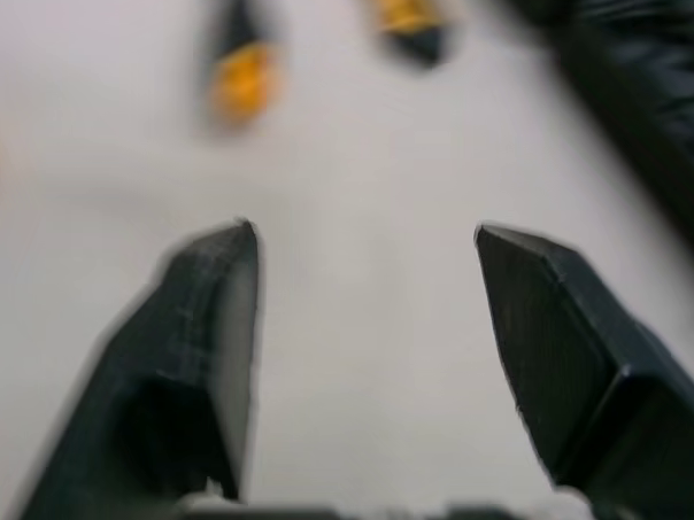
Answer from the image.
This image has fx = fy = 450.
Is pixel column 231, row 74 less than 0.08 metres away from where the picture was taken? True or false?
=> false
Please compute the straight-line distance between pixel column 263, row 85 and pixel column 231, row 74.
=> Estimated: 1.3 centimetres.
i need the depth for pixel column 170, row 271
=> That's 6.8 centimetres.
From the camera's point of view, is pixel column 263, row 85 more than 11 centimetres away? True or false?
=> true
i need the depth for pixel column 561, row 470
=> It's roughly 6.6 centimetres from the lens.
